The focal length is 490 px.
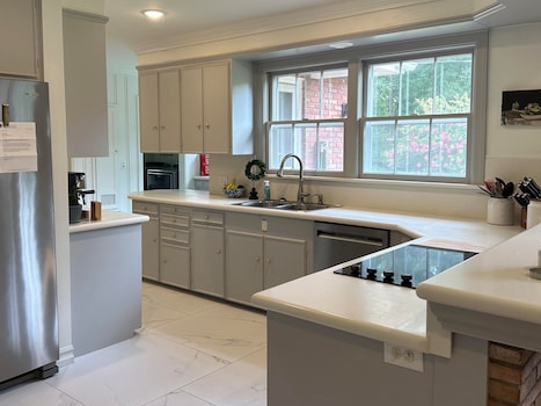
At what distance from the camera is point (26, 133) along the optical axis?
8.67ft

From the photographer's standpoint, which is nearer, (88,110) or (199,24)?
(88,110)

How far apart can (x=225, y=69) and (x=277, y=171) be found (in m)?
1.06

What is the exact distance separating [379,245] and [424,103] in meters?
1.19

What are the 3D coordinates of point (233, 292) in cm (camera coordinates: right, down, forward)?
(-32, 76, 420)

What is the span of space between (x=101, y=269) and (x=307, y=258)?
1465 millimetres

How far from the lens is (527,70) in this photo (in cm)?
310

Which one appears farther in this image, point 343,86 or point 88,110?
point 343,86

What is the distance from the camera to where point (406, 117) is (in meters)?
3.75

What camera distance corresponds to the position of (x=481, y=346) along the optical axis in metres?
1.28

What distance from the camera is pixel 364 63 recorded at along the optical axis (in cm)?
394

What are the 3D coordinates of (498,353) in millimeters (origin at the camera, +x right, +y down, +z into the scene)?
(569, 373, 1254)

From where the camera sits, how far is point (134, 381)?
2.93 m

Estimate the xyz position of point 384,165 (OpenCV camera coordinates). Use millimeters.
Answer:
(916, -306, 3969)

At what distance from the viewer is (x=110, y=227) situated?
3306 millimetres

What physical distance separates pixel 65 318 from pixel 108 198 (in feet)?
11.8

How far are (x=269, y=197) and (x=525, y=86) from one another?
2303 millimetres

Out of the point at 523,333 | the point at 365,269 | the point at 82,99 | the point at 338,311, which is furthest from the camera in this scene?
the point at 82,99

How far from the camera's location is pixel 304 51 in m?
4.10

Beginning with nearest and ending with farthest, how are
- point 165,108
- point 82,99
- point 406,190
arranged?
1. point 82,99
2. point 406,190
3. point 165,108

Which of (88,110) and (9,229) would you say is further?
(88,110)

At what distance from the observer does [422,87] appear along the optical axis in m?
3.69

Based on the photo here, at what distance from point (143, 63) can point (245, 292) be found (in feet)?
8.95
